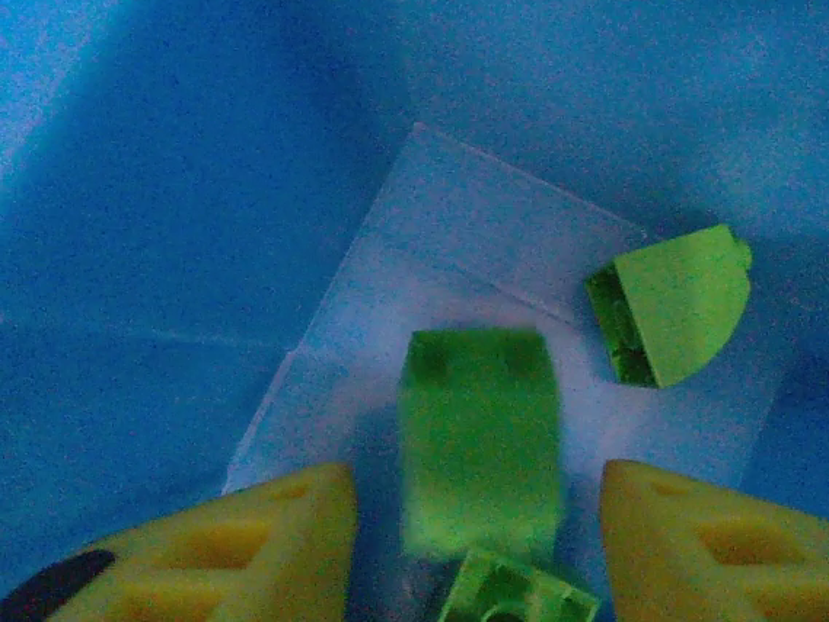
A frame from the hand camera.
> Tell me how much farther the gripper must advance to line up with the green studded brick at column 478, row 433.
Around 7 millimetres forward.
